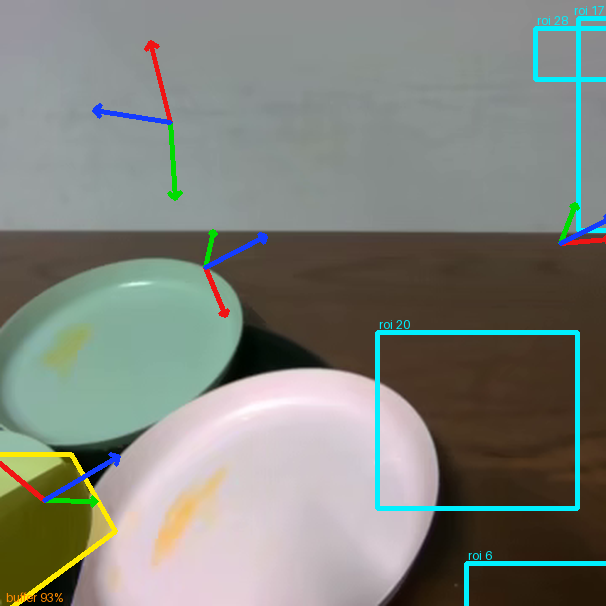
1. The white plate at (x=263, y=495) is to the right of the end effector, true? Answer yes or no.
No.
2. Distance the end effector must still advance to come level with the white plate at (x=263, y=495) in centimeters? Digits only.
15
